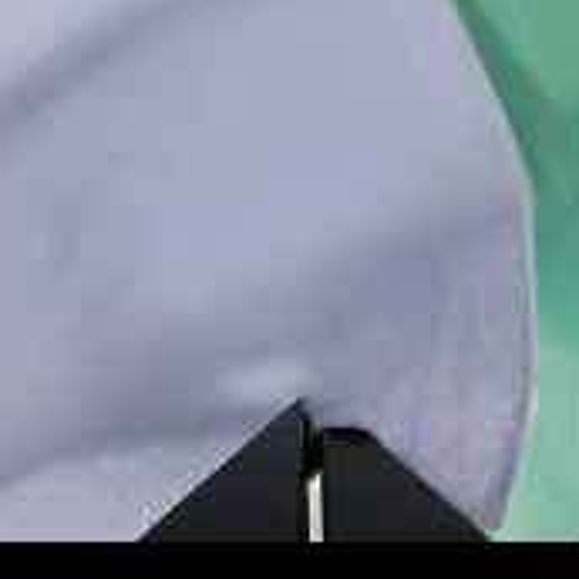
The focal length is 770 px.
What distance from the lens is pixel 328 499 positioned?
0.124m

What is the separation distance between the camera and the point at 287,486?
0.397ft

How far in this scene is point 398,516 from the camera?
0.110 metres

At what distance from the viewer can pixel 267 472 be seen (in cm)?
12.6

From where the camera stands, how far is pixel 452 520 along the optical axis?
11.0 centimetres

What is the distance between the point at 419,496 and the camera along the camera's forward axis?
11.7 centimetres
